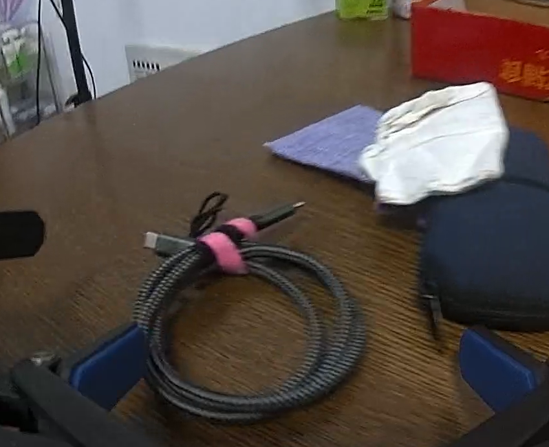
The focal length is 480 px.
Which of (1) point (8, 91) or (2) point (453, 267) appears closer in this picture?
(2) point (453, 267)

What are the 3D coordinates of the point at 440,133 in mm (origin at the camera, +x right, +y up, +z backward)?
(85, 46, -233)

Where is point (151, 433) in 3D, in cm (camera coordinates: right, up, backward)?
(-4.4, -7.4, -15.6)

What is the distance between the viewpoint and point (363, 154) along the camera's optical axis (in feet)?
0.86

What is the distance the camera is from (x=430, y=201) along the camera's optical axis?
0.21m

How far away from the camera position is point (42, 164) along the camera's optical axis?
339 millimetres

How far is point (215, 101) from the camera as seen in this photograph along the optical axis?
1.335ft

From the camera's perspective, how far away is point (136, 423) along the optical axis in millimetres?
159

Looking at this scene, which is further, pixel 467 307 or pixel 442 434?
pixel 467 307

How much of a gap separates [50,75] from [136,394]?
5.942ft

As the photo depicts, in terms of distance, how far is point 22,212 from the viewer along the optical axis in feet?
0.56

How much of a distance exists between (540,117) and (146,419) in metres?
0.36

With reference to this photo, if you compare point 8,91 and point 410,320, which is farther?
point 8,91

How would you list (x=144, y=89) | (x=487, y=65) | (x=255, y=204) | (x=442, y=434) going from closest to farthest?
1. (x=442, y=434)
2. (x=255, y=204)
3. (x=487, y=65)
4. (x=144, y=89)

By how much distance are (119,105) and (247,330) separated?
305 mm

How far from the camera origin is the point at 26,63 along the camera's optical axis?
1492 mm

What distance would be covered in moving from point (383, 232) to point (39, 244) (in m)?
0.16

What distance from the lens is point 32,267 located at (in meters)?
0.24

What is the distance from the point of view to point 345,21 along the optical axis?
2.121ft

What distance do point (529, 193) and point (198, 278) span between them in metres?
0.15

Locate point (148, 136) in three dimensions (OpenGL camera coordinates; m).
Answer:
(-0.098, 0.066, -0.359)

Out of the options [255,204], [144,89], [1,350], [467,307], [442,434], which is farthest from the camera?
[144,89]

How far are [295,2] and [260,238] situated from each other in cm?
79.2
